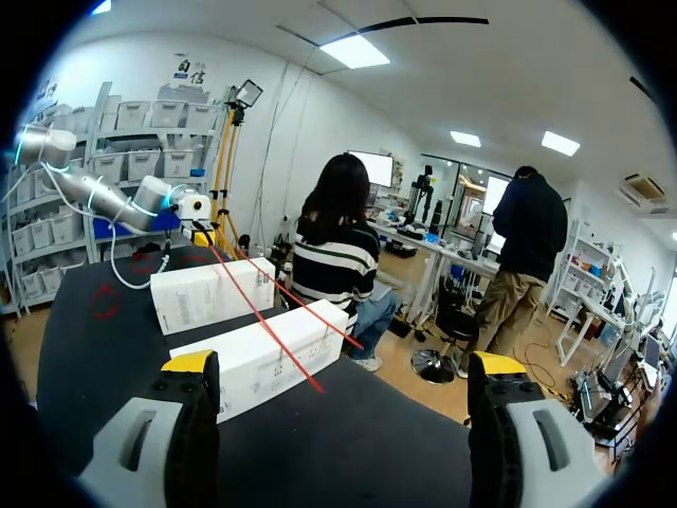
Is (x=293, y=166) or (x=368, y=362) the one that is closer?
(x=368, y=362)

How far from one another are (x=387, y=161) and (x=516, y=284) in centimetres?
180.0

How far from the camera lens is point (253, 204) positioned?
8.360 ft

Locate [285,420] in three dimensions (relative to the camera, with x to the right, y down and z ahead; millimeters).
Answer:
(-87, 236, 255)

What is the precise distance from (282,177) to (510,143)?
12.791 ft

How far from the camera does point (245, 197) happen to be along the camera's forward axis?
2.437 metres

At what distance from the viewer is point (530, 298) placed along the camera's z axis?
933mm

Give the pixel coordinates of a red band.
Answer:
[263,322]

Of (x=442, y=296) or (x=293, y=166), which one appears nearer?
(x=442, y=296)

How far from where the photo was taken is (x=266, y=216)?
2.758 m

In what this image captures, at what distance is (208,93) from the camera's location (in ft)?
5.087

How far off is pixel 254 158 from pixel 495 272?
2711 mm

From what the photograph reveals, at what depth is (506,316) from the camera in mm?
1051

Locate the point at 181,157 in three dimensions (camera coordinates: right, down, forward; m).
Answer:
(-1.237, -0.774, 1.224)

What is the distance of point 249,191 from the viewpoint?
7.980 feet

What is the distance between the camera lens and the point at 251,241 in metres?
2.715

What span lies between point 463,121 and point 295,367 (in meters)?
4.128

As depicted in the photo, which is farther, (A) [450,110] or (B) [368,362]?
(A) [450,110]
